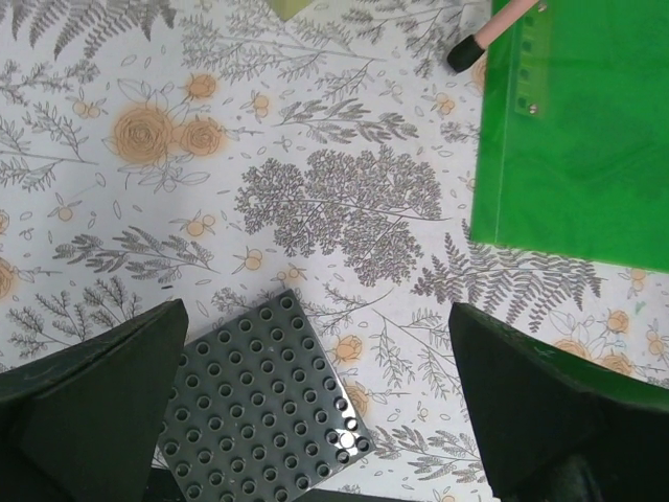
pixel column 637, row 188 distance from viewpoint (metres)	0.376
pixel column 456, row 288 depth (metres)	0.344
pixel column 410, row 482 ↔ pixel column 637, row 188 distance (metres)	0.299
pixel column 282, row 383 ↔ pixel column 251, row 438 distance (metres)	0.042
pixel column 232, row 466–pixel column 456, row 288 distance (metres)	0.204
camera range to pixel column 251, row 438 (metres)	0.299
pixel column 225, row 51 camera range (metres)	0.336
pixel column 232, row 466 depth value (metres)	0.295
